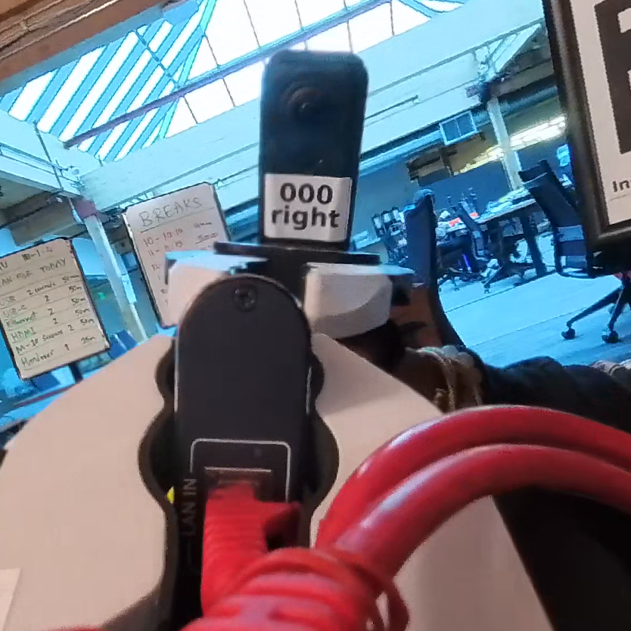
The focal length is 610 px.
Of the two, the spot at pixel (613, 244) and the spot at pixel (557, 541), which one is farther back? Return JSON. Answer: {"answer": "spot at pixel (613, 244)"}
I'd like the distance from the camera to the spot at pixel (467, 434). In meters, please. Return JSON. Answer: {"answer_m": 0.086}
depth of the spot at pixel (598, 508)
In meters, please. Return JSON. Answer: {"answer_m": 0.357}
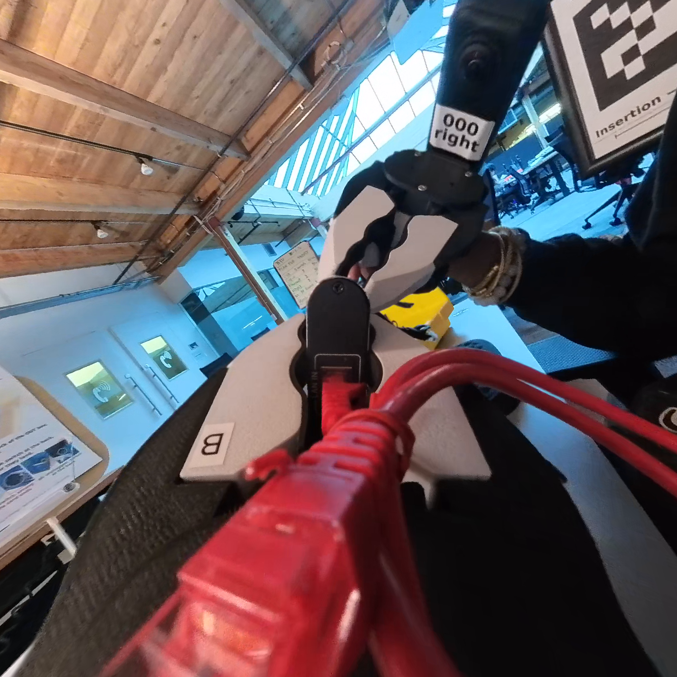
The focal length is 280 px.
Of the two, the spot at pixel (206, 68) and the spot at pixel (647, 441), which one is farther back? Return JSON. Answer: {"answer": "spot at pixel (206, 68)"}
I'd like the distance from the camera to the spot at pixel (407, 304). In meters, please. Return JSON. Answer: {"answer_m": 0.600}
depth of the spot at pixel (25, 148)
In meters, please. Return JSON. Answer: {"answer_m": 2.554}
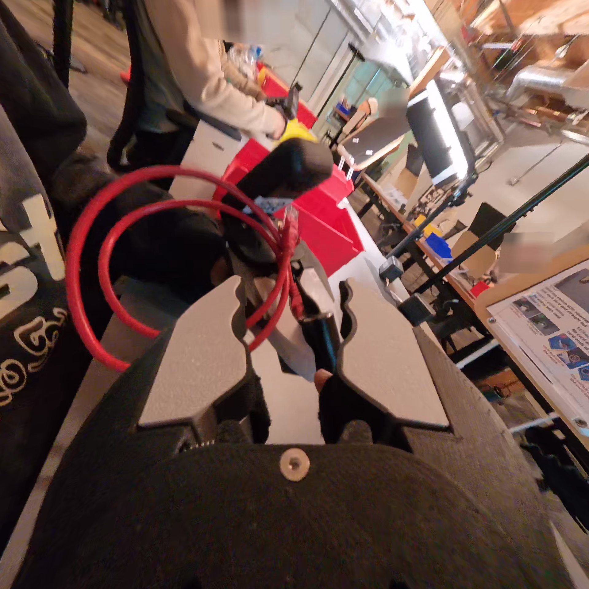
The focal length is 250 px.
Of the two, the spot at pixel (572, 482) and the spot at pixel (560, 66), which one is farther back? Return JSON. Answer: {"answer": "spot at pixel (560, 66)"}
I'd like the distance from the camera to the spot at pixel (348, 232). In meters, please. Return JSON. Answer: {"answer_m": 0.576}
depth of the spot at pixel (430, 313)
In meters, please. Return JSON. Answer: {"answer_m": 0.649}
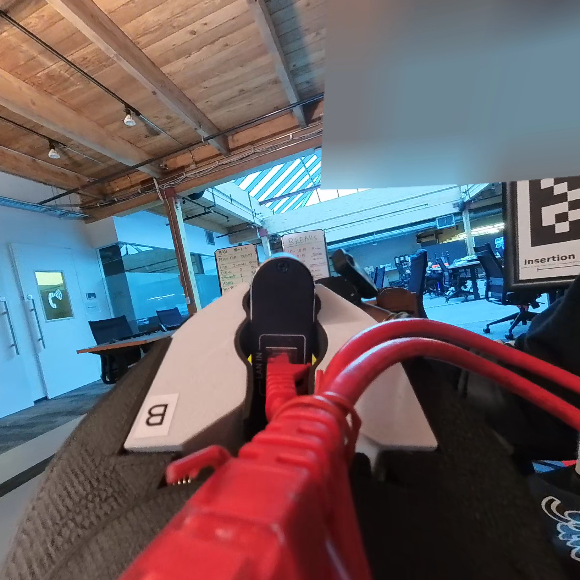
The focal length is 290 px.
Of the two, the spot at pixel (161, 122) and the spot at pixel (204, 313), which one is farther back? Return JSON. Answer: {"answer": "spot at pixel (161, 122)"}
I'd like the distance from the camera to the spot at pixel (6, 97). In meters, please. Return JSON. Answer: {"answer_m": 2.750}
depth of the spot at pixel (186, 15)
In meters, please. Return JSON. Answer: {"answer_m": 2.674}
